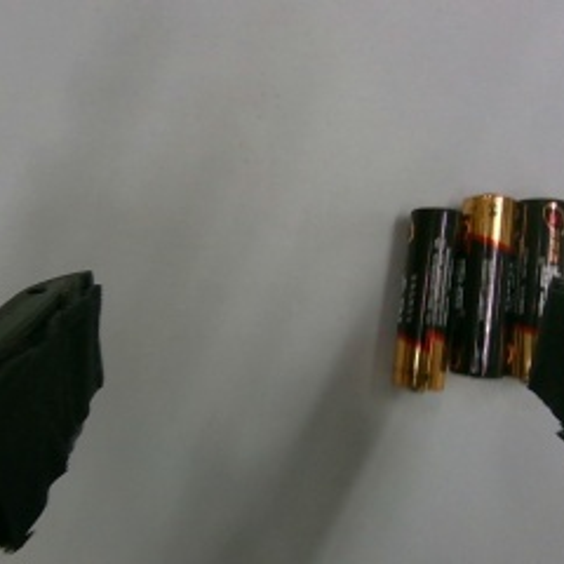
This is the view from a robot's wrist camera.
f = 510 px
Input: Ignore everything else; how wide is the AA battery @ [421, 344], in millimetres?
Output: About 12 mm across.
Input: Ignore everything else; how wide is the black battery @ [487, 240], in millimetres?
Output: About 14 mm across.
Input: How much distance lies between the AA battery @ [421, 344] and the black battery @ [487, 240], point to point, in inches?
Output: They're about 1.3 in apart.
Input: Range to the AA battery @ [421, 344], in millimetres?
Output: About 138 mm.
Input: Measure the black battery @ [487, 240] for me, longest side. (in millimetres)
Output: It's 48 mm long.
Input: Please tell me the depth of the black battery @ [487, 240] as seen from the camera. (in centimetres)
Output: The depth is 13.4 cm.
